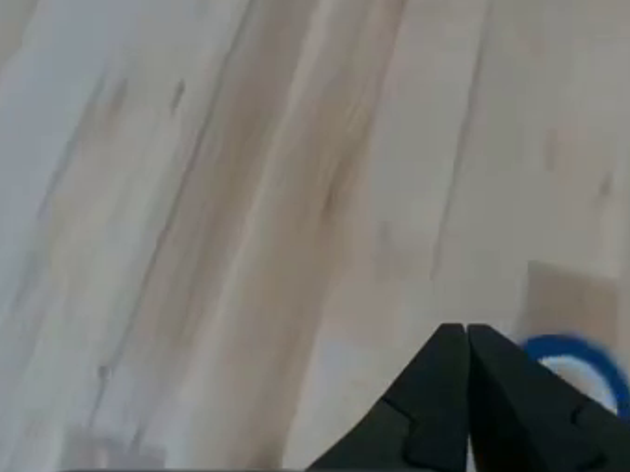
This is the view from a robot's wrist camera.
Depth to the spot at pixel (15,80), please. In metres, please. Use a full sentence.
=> From the viewpoint of this photo, the spot at pixel (15,80) is 0.307 metres away.
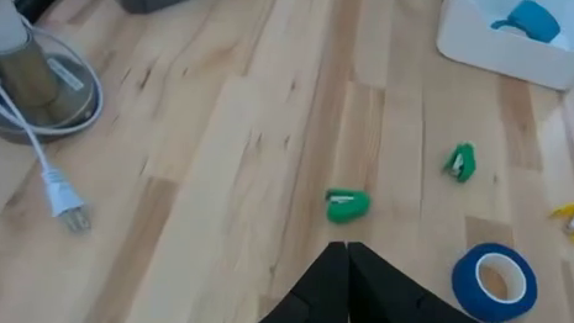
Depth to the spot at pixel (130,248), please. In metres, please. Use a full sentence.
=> From the viewpoint of this photo, the spot at pixel (130,248) is 0.326 metres away.
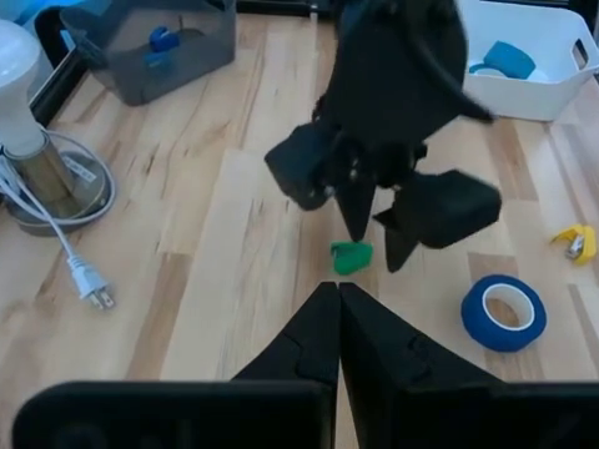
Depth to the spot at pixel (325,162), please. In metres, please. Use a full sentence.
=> From the viewpoint of this photo, the spot at pixel (325,162) is 0.256 metres away.
